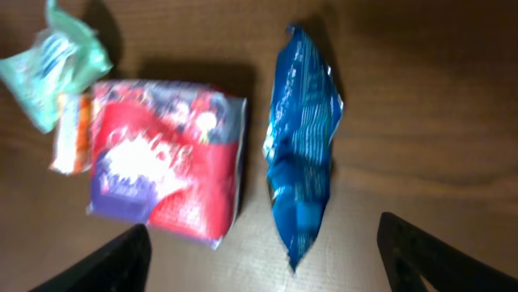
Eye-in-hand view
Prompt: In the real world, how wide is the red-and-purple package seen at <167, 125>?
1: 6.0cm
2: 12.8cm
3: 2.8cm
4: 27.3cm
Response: 2: 12.8cm

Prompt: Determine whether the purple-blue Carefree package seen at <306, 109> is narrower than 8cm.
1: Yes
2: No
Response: 1: Yes

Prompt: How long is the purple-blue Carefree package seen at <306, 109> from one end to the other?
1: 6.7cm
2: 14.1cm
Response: 2: 14.1cm

